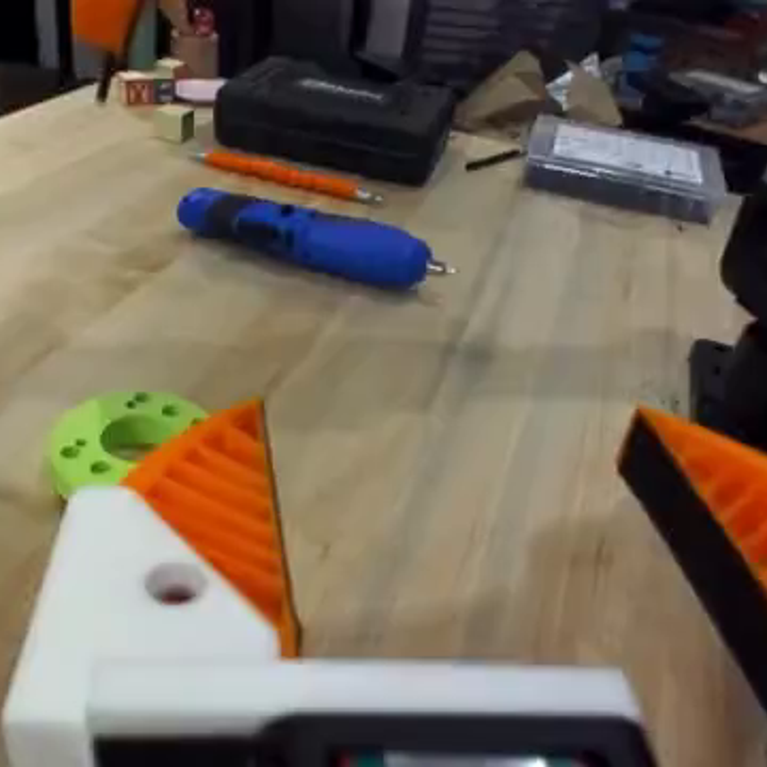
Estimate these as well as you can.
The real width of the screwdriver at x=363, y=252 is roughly 0.042 meters.
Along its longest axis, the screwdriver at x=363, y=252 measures 0.225 meters.
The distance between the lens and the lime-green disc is 0.408 meters.
